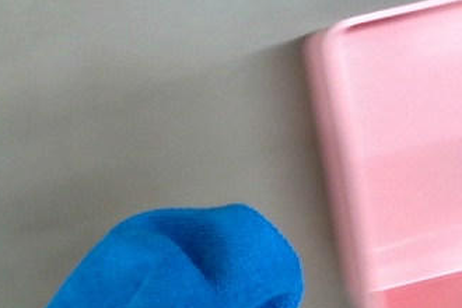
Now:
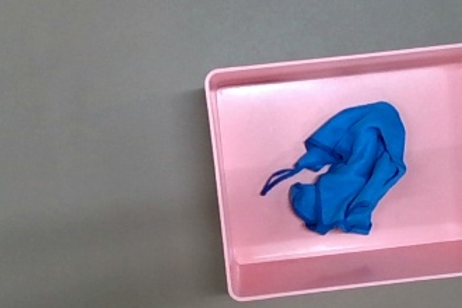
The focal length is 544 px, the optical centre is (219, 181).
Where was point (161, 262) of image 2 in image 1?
hidden
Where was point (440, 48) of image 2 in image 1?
out of view
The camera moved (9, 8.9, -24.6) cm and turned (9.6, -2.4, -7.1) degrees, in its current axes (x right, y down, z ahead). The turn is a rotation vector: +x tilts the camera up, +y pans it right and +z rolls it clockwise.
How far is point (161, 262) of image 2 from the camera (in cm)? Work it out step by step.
In image 1: hidden, so can't triangulate
Estimated depth ~ 67.7 cm
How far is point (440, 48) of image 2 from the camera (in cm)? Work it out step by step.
In image 1: out of view, so can't triangulate
Estimated depth ~ 56.8 cm
